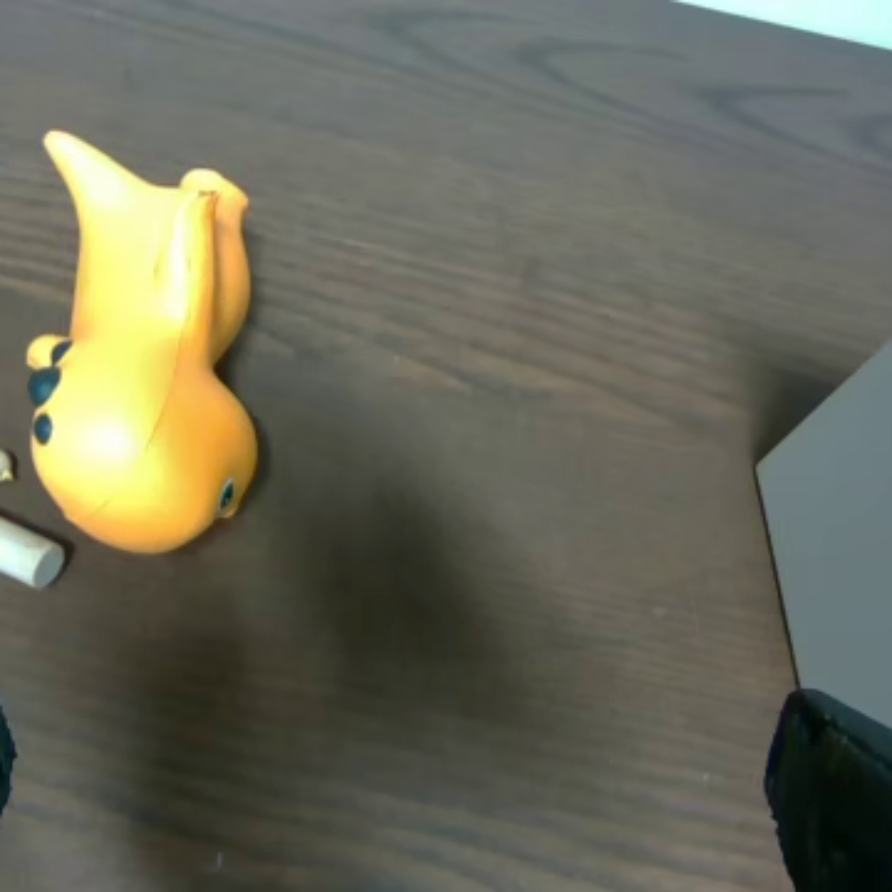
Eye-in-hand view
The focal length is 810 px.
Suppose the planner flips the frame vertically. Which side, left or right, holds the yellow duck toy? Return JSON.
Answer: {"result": "left"}
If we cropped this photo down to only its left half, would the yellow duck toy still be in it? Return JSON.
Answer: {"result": "yes"}
